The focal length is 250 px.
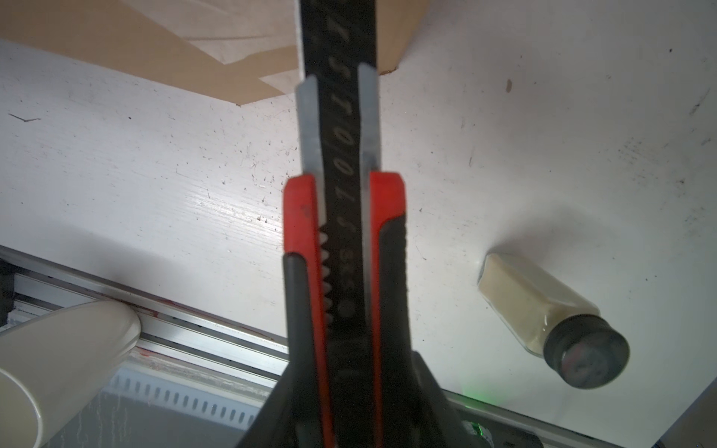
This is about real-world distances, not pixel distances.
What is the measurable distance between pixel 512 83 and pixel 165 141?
0.973 ft

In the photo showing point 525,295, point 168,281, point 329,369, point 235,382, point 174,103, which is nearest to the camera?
point 329,369

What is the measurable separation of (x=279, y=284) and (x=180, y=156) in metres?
0.141

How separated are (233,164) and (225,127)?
0.029 metres

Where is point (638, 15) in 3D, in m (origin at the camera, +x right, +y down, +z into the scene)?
(0.217, -0.149, 0.194)

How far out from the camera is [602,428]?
0.312 m

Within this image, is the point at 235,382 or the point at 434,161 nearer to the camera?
the point at 434,161

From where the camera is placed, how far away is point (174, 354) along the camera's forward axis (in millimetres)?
277

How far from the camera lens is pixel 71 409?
19.2 centimetres

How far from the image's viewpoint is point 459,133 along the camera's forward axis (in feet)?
0.711

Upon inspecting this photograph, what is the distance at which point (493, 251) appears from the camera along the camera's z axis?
0.247 meters

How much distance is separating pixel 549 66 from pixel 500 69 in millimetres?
40

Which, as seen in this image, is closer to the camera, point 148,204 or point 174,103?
point 174,103

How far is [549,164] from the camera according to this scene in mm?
225

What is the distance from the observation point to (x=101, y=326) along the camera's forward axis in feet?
0.747

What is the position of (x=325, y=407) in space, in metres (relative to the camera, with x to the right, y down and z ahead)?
(-0.008, 0.043, 0.062)

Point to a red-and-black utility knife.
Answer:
[341, 155]

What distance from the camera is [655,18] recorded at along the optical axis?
0.194 metres
